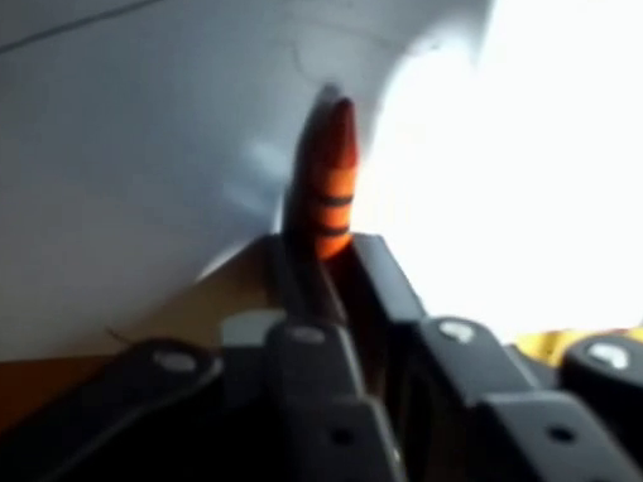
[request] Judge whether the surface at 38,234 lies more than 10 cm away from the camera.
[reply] Yes
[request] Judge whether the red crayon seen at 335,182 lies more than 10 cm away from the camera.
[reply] Yes
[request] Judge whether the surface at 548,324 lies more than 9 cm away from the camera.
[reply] Yes
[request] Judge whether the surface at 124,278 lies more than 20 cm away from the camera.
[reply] No
